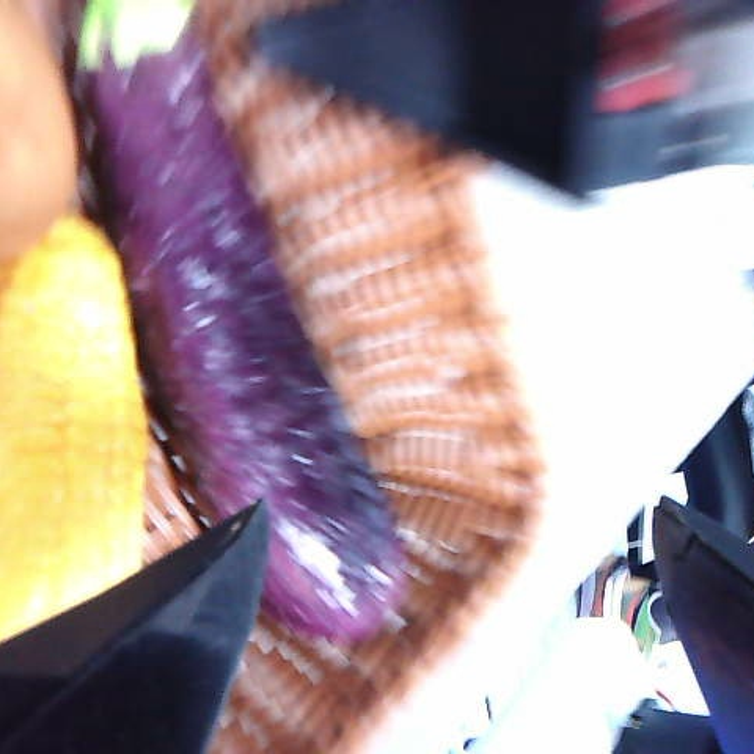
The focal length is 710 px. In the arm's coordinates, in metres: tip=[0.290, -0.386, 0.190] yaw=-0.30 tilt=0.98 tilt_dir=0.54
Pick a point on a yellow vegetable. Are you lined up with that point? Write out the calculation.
Yellow vegetable: at (27, 456)
Where the gripper would land if lowered straight down: (462, 522)
Gap right in the picture ~ -0.050 m
Gap up in the picture ~ 0.019 m
Picture right, in the arm's axes = (cos(yaw), sin(yaw)) = (cos(-0.30), sin(-0.30)) = (0.955, -0.296)
Picture up, in the arm's axes = (-sin(yaw), cos(yaw)) = (0.296, 0.955)
Move = gap right * picture right + gap up * picture up = -0.050 * (0.955, -0.296) + 0.019 * (0.296, 0.955) = (-0.042, 0.033) m
New position = tip + move = (0.290, -0.386) + (-0.042, 0.033) = (0.248, -0.353) m
Distance to move = sqrt((-0.042)**2 + 0.033**2) = 0.053 m
Lined up (within 0.02 m)? 0.053 >= 0.02, so no
